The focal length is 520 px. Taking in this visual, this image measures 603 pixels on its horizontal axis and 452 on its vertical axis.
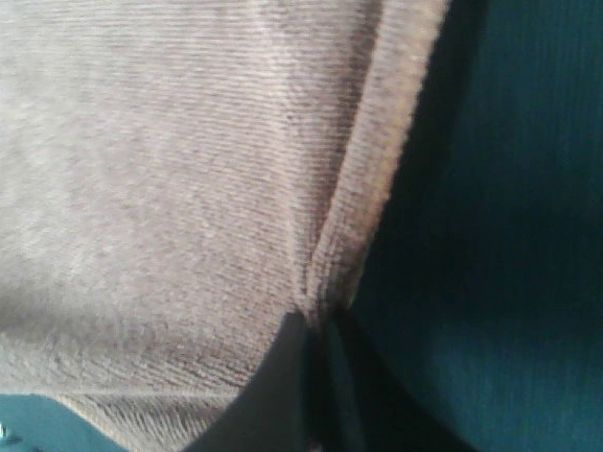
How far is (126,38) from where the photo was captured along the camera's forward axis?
0.464ft

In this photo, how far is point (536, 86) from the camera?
0.313 feet

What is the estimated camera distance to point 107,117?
6.05 inches

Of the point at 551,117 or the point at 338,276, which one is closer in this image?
the point at 551,117

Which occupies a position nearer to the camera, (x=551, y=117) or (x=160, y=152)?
(x=551, y=117)

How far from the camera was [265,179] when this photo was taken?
0.133 m

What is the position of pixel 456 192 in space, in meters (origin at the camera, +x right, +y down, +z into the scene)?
(0.033, -0.007, 0.112)

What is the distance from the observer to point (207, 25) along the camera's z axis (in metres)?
0.130

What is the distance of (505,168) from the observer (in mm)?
104

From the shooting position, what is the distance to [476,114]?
103mm

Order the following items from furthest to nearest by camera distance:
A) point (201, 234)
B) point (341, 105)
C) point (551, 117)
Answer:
1. point (201, 234)
2. point (341, 105)
3. point (551, 117)

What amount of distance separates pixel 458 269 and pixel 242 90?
68 millimetres

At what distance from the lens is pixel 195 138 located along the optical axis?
142mm

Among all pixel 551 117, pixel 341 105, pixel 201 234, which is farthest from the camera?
pixel 201 234

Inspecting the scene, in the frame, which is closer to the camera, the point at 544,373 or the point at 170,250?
the point at 544,373

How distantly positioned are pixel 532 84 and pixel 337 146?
43 mm

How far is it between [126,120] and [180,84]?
0.073 feet

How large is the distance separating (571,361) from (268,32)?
100mm

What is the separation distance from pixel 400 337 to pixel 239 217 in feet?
0.173

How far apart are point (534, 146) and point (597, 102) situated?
1.3cm

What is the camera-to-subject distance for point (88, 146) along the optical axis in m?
0.161

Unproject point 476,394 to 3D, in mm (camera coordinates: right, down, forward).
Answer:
(43, 42, 131)

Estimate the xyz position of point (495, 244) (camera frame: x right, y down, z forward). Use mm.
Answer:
(42, 4, 112)
